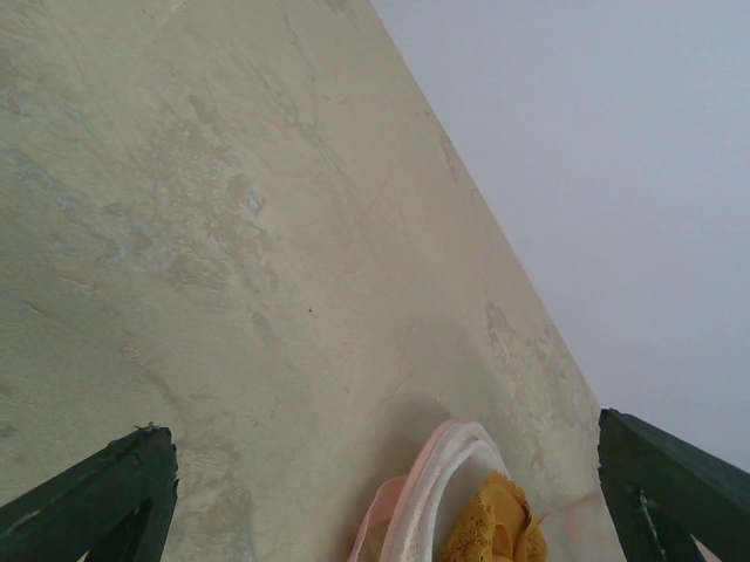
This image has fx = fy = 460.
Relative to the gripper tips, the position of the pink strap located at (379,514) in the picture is lower.
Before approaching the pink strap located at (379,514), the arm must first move 0.1 cm to the left and 14.4 cm down.
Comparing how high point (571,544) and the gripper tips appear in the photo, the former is lower.
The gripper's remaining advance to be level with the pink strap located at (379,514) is 9.3 cm.
